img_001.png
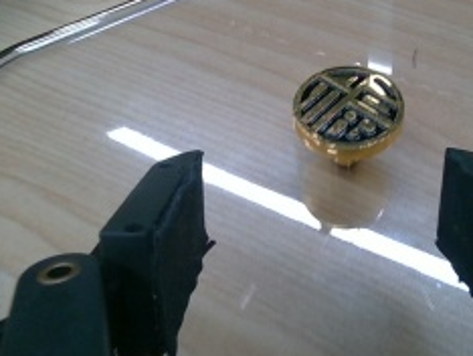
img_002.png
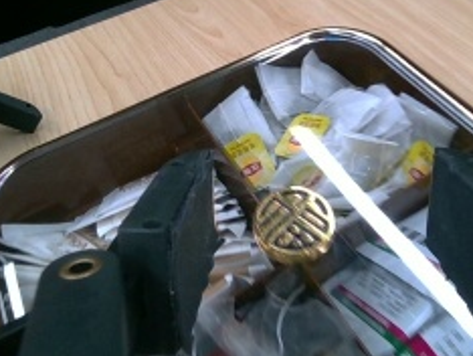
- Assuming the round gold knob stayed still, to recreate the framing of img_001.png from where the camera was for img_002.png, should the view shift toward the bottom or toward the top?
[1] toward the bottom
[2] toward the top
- [1] toward the bottom
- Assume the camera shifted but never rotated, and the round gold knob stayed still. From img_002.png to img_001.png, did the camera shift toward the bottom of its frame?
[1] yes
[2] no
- [1] yes
